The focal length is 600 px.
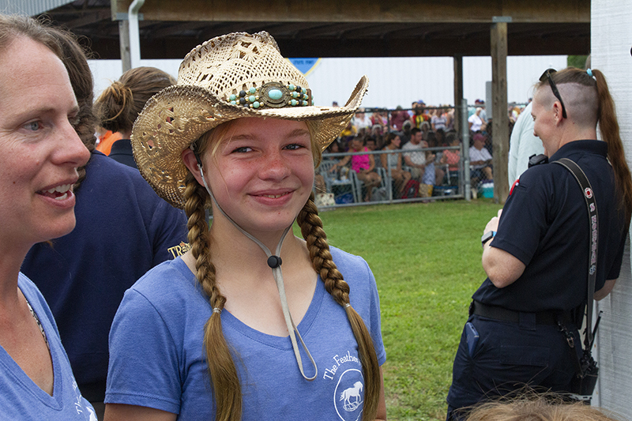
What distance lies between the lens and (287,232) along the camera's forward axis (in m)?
1.80

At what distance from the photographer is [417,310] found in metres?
6.46

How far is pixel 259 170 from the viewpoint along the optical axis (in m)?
1.59

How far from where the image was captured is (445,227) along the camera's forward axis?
11023 mm

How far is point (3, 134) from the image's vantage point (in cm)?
113

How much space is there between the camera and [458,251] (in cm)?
916

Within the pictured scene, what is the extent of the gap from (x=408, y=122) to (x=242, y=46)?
1472 centimetres

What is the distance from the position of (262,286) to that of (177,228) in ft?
2.83

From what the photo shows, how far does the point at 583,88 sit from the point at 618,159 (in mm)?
387

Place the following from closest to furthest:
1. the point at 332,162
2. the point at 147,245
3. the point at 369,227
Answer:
1. the point at 147,245
2. the point at 369,227
3. the point at 332,162

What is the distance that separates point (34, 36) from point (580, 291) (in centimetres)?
251

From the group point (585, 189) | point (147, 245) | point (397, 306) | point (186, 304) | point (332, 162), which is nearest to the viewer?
point (186, 304)

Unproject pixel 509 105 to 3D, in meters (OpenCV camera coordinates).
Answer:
(6.74, -3.65, 20.84)

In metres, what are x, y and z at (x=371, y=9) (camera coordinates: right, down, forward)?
(1.12, -4.06, 12.10)

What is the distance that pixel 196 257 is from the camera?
168 centimetres

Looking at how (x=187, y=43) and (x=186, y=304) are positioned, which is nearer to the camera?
(x=186, y=304)

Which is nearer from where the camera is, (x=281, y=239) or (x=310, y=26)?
(x=281, y=239)

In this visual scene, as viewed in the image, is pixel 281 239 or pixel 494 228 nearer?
pixel 281 239

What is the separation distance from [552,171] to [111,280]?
2.01 meters

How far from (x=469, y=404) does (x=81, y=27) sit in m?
12.8

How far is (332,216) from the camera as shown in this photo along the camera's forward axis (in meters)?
12.6

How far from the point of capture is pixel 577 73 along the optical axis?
299 centimetres

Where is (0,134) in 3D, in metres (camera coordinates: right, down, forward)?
(-0.59, -0.14, 1.13)
